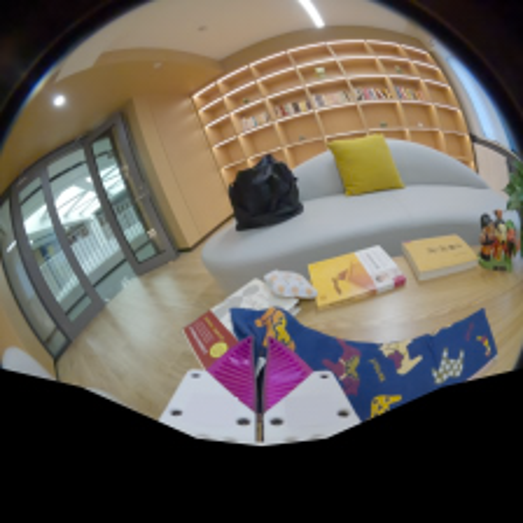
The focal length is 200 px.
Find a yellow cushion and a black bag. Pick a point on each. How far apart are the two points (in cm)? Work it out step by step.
Yellow cushion: pixel (365, 164), depth ≈ 100.9 cm
Black bag: pixel (265, 192), depth ≈ 94.4 cm
Difference in the image plane ≈ 65.3 cm
Depth difference = 100.9 - 94.4 = 6.5 cm
Distance = √(difference in the image plane² + depth difference²) = √(65.3² + 6.5²) = 65.6 cm
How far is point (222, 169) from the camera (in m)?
2.81
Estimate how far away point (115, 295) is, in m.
2.13
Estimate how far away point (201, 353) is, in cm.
33.7
